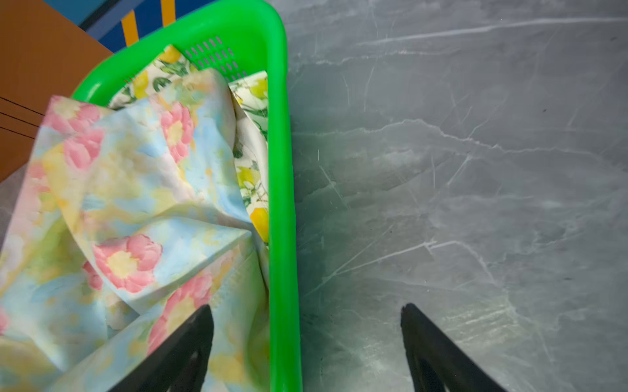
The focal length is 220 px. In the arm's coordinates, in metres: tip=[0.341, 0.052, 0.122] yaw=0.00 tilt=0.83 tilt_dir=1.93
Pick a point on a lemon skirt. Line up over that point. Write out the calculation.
Lemon skirt: pixel (252, 162)
Where the gripper would land: (349, 288)
Gap right in the image ≈ -0.057 m
Gap up in the image ≈ 0.091 m
Image right, in the arm's axes = (cos(yaw), sin(yaw)) = (cos(0.00), sin(0.00)) = (1.000, 0.000)
Image up, in the arm's axes = (-sin(yaw), cos(yaw)) = (0.000, 1.000)
Move = gap right × image right + gap up × image up = -0.057 × (1.000, 0.000) + 0.091 × (0.000, 1.000) = (-0.057, 0.091) m
New position = tip + move = (0.341, 0.052) + (-0.057, 0.091) = (0.284, 0.143) m
Length of the move = √((-0.057)² + 0.091²) = 0.107 m
Lined up before moving (within 0.02 m)? 0.107 ≥ 0.02, so no
